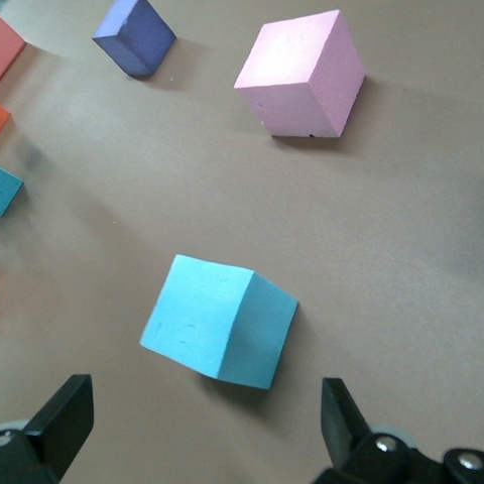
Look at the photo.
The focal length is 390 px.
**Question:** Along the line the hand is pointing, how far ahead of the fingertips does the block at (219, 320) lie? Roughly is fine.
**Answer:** The block at (219, 320) is 2in ahead.

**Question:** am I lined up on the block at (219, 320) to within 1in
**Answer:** yep

